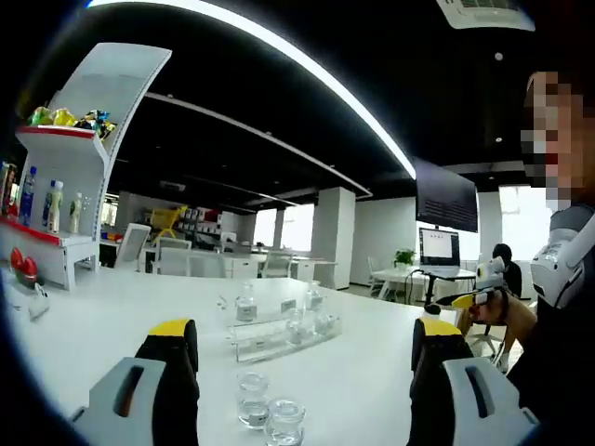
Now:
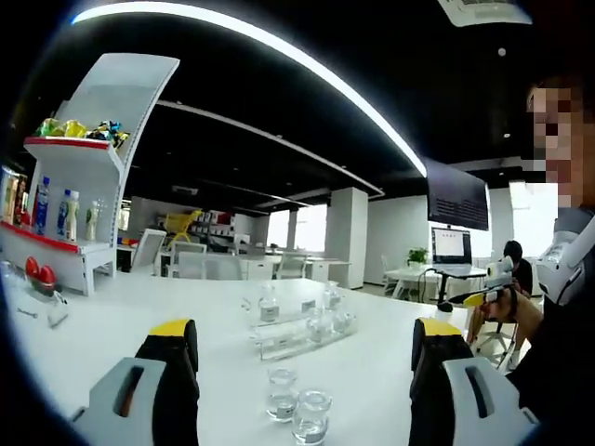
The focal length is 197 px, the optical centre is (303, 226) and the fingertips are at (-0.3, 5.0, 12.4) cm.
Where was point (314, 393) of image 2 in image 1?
[285, 402]
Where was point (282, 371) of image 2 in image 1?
[253, 376]
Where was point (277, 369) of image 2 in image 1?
[248, 374]
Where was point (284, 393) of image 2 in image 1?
[256, 400]
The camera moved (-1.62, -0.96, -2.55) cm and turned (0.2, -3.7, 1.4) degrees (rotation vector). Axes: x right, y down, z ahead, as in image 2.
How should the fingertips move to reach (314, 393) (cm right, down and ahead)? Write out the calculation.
Match in image 1: (285, 402)
Lens distortion: too large to triangulate
Depth by eye ≈ 16.3 cm
Right of the camera ≈ 1.2 cm
Down from the camera ≈ 18.8 cm
Offset = (right, down, depth) - fingertips = (1.2, 18.8, 16.3) - (-0.3, 5.0, 12.4) = (1.5, 13.8, 3.9) cm
Between the fingers? no
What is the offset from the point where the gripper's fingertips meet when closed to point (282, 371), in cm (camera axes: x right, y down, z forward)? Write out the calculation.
Match in image 1: (253, 376)
Lens distortion: too large to triangulate
Depth by eye ≈ 20.7 cm
Right of the camera ≈ -2.8 cm
Down from the camera ≈ 19.1 cm
Offset = (right, down, depth) - fingertips = (-2.8, 19.1, 20.7) - (-0.3, 5.0, 12.4) = (-2.5, 14.1, 8.3) cm
Between the fingers? no
